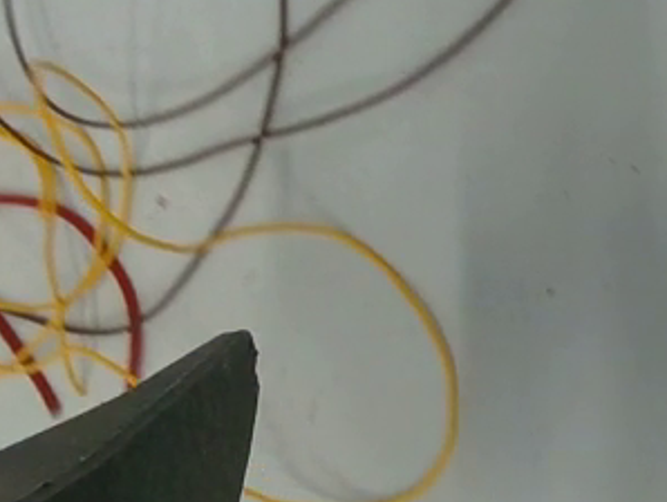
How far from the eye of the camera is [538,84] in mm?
228

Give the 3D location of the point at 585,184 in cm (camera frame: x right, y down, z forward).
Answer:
(6.6, -1.7, 22.2)

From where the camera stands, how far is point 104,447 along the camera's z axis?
99 mm

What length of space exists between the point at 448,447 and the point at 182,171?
0.12 m

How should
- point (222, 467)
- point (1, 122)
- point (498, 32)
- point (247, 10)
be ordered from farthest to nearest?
point (1, 122) → point (247, 10) → point (498, 32) → point (222, 467)

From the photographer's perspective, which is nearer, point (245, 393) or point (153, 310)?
point (245, 393)

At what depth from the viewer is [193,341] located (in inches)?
10.90

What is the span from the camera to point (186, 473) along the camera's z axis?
0.12 meters

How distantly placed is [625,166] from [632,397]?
0.195ft

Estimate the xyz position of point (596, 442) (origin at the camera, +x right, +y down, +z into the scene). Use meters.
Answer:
(0.068, 0.050, 0.219)

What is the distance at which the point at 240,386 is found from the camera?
0.14m

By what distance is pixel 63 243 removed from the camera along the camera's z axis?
0.30 metres

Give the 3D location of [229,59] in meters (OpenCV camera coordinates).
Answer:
(-0.030, -0.058, 0.272)

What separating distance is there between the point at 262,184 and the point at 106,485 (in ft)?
0.58

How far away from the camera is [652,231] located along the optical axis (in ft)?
0.70

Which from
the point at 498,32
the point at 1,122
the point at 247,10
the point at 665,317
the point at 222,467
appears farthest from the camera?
the point at 1,122

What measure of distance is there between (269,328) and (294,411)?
0.083 feet

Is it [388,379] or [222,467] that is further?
[388,379]

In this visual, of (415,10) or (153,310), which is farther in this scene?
(153,310)

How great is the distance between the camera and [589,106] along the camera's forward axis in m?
0.22

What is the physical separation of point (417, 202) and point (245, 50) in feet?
0.24

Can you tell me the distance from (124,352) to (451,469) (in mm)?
113

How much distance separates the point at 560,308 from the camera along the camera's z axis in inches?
8.84
